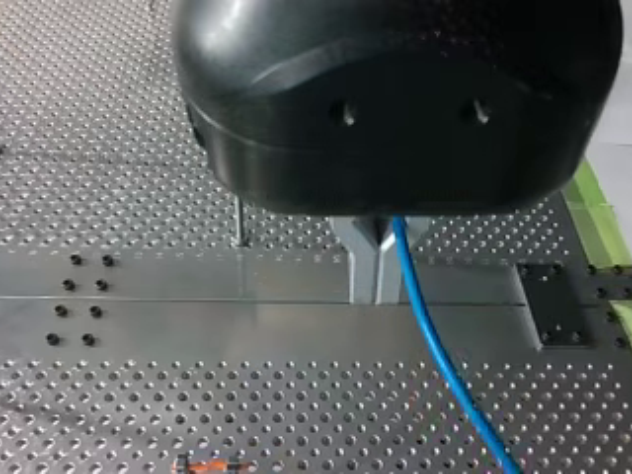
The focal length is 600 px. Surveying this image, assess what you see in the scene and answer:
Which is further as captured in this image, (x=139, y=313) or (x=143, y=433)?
(x=139, y=313)

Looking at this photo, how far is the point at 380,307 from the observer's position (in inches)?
23.12

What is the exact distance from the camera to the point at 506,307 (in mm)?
595

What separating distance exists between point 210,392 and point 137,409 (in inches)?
2.39

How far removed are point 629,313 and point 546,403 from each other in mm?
157

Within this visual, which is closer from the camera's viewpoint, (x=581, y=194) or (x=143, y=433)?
(x=143, y=433)

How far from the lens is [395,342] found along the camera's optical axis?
22.09 inches

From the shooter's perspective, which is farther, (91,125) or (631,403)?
(91,125)

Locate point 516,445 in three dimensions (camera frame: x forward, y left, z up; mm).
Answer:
(500, -169, -176)

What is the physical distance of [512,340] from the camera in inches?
22.43

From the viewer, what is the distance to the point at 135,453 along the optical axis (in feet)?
1.560

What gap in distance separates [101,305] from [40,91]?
0.347 meters

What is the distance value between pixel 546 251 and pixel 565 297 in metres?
0.062

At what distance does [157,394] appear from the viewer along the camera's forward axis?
0.512 m

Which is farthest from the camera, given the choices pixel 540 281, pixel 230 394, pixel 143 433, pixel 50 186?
pixel 50 186

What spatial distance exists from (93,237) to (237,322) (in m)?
0.181

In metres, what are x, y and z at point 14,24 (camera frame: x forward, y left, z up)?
(0.860, 0.421, 0.296)

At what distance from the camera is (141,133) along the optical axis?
0.730 metres

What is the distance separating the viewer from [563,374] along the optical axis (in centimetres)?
55.0

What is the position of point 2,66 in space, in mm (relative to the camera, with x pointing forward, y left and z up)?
(794, 404, 220)

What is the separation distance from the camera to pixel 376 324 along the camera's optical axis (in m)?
0.574

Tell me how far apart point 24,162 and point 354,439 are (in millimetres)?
474

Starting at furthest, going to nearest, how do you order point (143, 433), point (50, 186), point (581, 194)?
point (581, 194)
point (50, 186)
point (143, 433)
